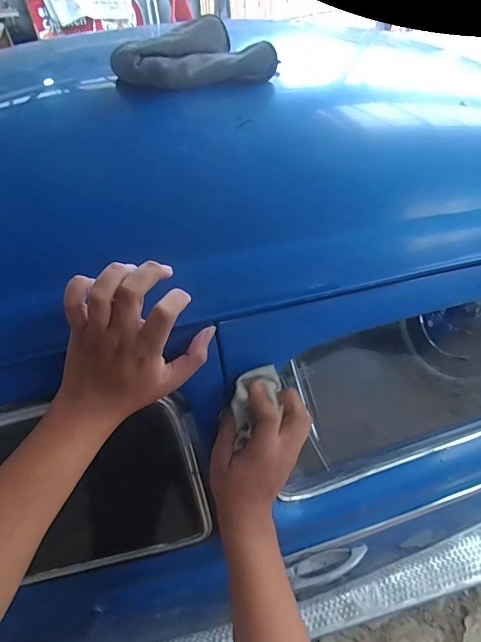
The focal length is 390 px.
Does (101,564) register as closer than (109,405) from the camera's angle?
No

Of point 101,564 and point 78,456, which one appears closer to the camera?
point 78,456

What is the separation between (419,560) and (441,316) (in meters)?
1.603

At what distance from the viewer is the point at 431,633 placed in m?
1.159

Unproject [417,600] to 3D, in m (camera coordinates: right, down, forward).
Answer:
(0.494, 0.780, 1.093)

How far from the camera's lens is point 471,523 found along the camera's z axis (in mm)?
1085

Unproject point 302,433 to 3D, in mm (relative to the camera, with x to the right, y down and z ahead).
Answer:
(64, 116, 404)

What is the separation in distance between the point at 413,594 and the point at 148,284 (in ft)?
4.081

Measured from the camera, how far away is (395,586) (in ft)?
3.558

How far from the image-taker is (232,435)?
1.301 feet

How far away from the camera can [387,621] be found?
1200mm

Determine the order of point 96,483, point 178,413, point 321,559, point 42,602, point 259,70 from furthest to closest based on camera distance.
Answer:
point 96,483
point 321,559
point 42,602
point 259,70
point 178,413

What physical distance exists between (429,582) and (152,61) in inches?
54.21

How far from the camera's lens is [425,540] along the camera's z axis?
1.085 metres

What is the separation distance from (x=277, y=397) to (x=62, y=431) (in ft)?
0.673

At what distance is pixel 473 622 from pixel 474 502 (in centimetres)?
42.3

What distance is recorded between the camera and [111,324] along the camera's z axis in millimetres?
314

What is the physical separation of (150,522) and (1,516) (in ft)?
2.771

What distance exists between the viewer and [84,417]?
0.340 m

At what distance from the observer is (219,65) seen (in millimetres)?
503

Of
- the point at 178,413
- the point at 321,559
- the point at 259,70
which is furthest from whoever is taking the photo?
the point at 321,559

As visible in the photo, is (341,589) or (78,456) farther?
(341,589)

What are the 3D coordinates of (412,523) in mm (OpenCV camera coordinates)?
(476, 561, 1082)
